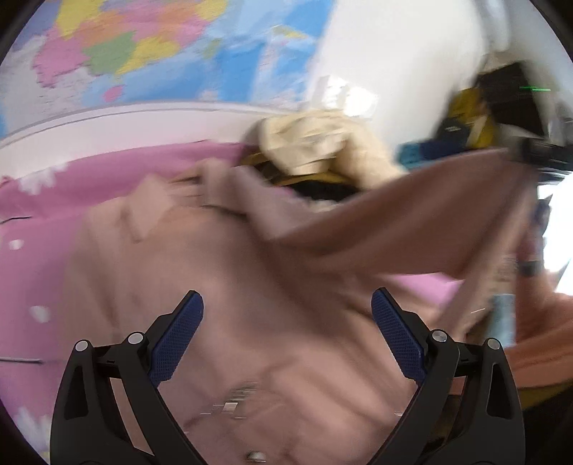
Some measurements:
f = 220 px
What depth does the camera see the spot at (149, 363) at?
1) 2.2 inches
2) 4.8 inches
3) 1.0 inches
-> 1) 2.2 inches
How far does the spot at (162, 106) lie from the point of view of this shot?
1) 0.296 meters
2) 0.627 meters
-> 1) 0.296 meters
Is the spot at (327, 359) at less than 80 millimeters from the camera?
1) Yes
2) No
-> 2) No
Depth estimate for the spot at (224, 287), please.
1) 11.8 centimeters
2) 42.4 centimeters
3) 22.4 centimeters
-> 3) 22.4 centimeters
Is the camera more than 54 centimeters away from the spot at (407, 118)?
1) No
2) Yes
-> 2) Yes
